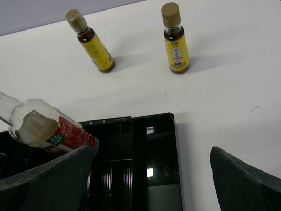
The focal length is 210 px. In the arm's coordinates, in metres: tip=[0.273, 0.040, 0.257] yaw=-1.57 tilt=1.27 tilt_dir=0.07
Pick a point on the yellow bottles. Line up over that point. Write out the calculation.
Yellow bottles: at (93, 44)
Where the gripper would land: (185, 186)
Gap right in the image: about -0.162 m
Gap up in the image: about 0.265 m
Image right, in the arm's axes = (cos(yaw), sin(yaw)) = (cos(-1.57), sin(-1.57)) = (0.001, -1.000)
Image up, in the arm's axes = (-sin(yaw), cos(yaw)) = (1.000, 0.001)
Move = gap right * image right + gap up * image up = -0.162 * (0.001, -1.000) + 0.265 * (1.000, 0.001) = (0.265, 0.162) m
Goal = tip + move = (0.273, 0.040) + (0.265, 0.162) = (0.538, 0.202) m
Distance to move = sqrt(0.265^2 + 0.162^2) = 0.311 m
Lined up before the move (within 0.02 m)? 0.311 >= 0.02, so no
